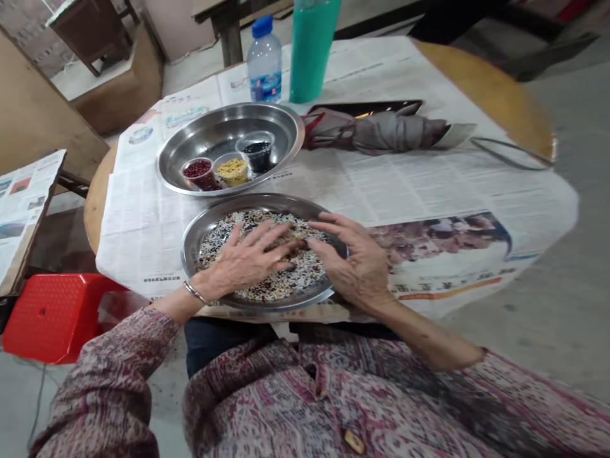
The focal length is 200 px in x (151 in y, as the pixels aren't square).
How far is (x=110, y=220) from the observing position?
36.6 cm

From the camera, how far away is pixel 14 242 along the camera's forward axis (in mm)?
350

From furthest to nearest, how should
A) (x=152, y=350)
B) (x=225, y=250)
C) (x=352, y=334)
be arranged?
(x=352, y=334) > (x=225, y=250) > (x=152, y=350)

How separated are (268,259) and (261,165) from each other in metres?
0.243

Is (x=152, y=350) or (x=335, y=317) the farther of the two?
(x=335, y=317)

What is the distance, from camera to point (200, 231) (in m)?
0.342

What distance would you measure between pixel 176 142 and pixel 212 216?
23.0cm

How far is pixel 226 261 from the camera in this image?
0.305 meters

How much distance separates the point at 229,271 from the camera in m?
0.290

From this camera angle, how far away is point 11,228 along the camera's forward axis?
1.227 feet

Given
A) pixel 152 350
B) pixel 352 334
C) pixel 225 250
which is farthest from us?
pixel 352 334

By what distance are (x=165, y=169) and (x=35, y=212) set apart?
2.343 ft

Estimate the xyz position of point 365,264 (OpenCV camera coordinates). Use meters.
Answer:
(0.060, 0.054, 0.306)

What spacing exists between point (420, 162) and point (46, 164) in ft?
4.136

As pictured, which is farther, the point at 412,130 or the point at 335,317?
the point at 412,130

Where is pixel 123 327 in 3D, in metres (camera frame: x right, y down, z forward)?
(-0.195, 0.165, 0.180)

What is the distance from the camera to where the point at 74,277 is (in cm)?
35.6

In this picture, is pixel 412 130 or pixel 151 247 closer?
pixel 151 247

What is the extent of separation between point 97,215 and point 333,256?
0.540 m

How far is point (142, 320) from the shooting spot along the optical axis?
0.641ft

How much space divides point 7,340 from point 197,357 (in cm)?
60.0

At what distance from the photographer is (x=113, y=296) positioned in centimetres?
74.8

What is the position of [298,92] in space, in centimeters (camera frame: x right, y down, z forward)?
(-1.1, -37.6, 49.9)
